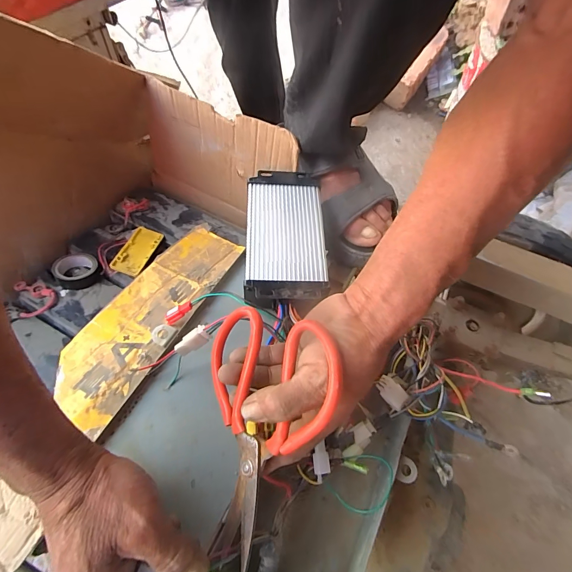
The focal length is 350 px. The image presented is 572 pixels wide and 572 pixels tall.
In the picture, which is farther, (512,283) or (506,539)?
(506,539)

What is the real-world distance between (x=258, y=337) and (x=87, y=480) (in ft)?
0.476

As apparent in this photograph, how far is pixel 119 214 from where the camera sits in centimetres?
52.9

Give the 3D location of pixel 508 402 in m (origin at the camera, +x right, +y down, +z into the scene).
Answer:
(0.564, 0.296, 0.861)

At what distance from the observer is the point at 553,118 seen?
0.713 feet

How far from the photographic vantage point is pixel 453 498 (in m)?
0.474

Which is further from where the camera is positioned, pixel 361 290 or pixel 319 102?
pixel 319 102

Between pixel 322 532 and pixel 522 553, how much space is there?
729mm

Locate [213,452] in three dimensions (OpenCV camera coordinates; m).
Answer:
(-0.066, 0.153, 0.319)

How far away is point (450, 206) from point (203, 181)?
0.394m

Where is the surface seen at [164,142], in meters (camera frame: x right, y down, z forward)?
(-0.178, -0.212, 0.527)

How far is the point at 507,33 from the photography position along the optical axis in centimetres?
74.0

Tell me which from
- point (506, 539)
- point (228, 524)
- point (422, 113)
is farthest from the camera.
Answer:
point (422, 113)

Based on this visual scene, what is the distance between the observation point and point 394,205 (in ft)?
1.515

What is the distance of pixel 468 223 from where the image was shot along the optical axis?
0.236m

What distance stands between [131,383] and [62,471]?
0.127 metres

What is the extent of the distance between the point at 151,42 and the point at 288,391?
1.322 meters

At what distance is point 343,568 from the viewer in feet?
1.135

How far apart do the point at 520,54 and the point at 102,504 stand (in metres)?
0.395

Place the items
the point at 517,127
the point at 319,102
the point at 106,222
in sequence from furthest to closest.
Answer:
1. the point at 106,222
2. the point at 319,102
3. the point at 517,127

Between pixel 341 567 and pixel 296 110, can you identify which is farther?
pixel 296 110

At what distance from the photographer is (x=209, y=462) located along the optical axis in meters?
0.314

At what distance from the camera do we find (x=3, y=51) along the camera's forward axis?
13.64 inches
